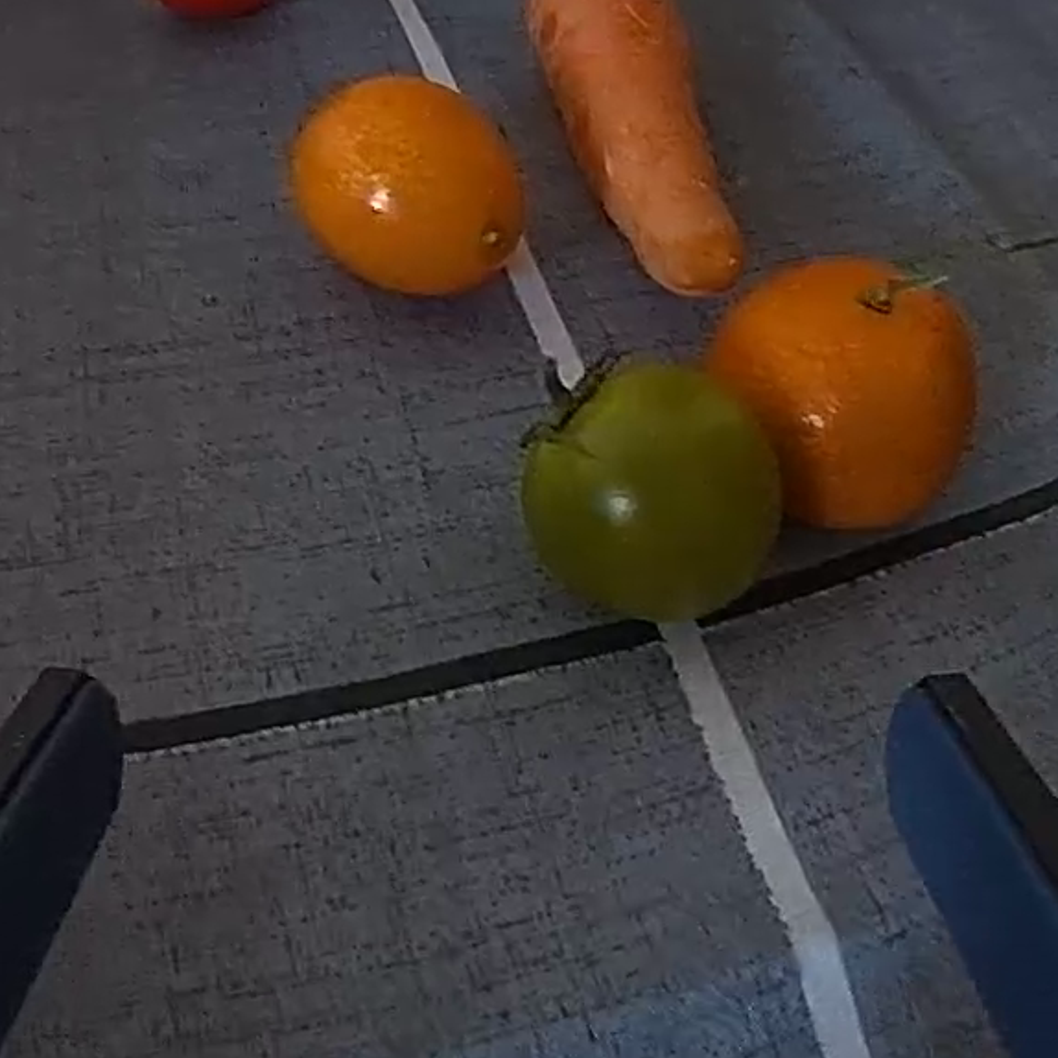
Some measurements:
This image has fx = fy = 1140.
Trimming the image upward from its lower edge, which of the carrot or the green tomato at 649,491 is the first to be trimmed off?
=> the green tomato
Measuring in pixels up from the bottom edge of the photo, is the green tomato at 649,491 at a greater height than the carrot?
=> no
